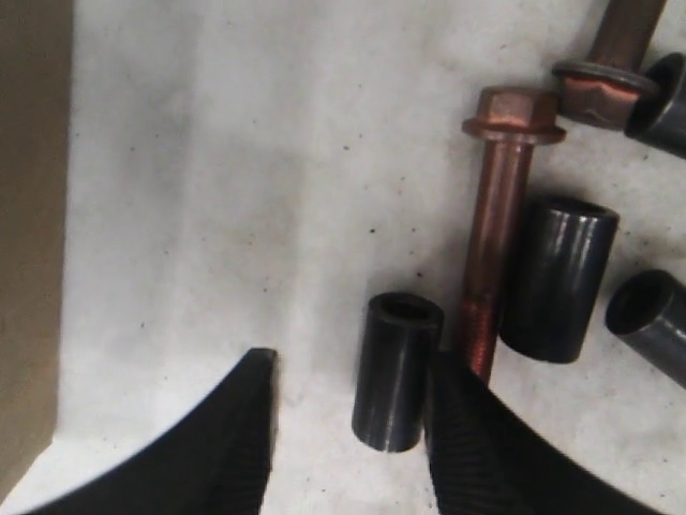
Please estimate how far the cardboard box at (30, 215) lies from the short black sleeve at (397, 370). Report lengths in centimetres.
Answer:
Roughly 8.9cm.
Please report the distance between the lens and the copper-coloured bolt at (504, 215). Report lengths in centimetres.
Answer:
The copper-coloured bolt at (504, 215) sits about 11.2cm away.
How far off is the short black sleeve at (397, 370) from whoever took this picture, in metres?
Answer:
0.122m from the camera.
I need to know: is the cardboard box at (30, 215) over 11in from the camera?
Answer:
No
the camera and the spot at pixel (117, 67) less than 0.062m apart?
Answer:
No
